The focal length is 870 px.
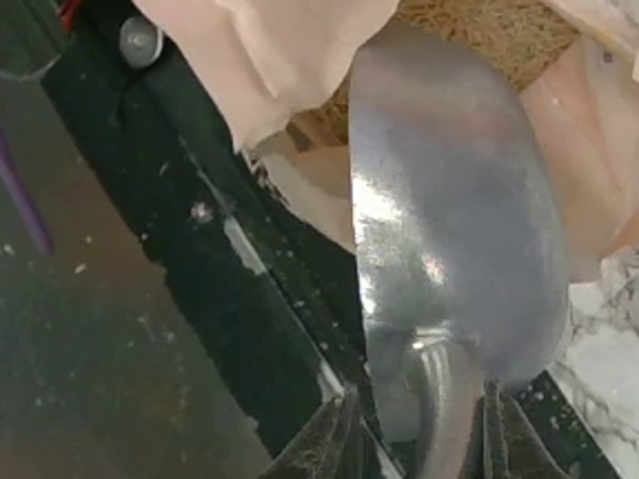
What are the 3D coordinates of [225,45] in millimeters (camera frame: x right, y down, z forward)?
(-18, -39, 185)

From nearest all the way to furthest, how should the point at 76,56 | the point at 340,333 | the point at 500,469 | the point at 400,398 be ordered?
the point at 500,469, the point at 400,398, the point at 340,333, the point at 76,56

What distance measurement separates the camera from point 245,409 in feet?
1.60

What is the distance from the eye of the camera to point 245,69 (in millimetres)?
183

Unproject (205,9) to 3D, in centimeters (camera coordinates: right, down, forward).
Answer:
(-2.3, -4.7, 18.8)

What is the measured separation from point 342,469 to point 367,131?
0.223 ft

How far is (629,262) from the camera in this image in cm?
37.4

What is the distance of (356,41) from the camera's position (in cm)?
18.5

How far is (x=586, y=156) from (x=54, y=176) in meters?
0.40

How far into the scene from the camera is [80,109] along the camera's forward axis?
1.777 feet

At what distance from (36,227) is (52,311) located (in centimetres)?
5.2

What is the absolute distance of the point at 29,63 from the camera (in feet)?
1.84

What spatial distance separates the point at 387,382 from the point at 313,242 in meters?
0.31

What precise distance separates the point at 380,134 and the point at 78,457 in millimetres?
454

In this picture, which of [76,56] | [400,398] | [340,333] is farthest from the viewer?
[76,56]

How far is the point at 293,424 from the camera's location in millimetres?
471

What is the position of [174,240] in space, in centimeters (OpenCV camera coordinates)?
(-7.9, 0.1, 50.8)

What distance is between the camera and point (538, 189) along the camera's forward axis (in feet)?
0.54

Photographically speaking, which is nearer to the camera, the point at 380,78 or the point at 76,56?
the point at 380,78

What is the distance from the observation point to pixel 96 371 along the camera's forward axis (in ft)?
1.79

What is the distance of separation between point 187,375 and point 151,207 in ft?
0.32
